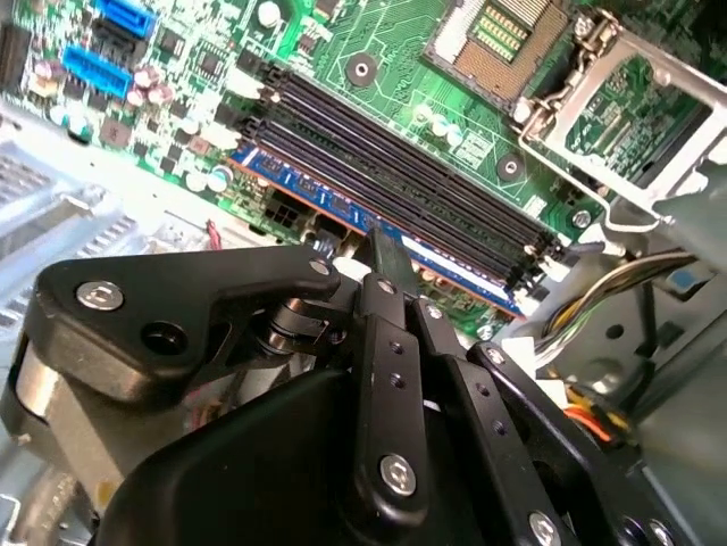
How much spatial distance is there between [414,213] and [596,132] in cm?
8.3

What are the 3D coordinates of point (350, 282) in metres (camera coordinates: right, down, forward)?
(-0.003, 0.003, 0.127)

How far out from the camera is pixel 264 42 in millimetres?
168

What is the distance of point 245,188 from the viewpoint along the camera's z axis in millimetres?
195

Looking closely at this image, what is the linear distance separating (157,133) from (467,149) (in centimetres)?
12.8

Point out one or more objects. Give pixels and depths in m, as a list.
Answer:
- CPU socket (500, 34): 0.168 m
- ram (298, 191): 0.167 m

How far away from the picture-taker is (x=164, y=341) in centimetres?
7.0

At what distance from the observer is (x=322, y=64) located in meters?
0.172

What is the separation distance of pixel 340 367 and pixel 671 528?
2.77 inches

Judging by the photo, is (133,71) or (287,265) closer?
(287,265)

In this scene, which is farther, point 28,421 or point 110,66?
point 110,66

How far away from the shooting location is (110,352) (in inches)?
2.41

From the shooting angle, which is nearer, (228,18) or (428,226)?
(228,18)

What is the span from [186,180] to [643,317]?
24.1 cm

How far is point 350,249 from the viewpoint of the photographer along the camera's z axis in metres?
0.193

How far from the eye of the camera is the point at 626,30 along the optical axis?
0.536 feet

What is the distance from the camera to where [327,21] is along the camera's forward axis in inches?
6.50

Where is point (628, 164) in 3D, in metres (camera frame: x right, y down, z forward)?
(0.115, -0.047, 0.193)
